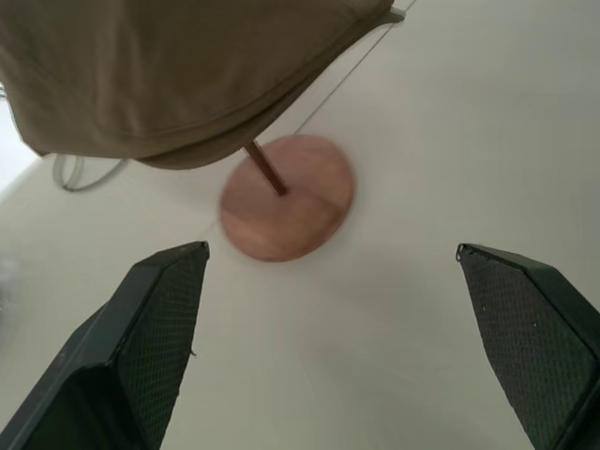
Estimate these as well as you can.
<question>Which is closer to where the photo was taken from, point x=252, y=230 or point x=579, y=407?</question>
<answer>point x=579, y=407</answer>
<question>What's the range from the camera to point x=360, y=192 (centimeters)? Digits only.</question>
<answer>34</answer>
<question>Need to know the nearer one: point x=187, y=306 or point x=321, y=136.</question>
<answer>point x=187, y=306</answer>
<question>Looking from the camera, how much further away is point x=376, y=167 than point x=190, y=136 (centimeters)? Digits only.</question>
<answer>18</answer>
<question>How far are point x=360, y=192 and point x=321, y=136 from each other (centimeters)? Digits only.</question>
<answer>9</answer>
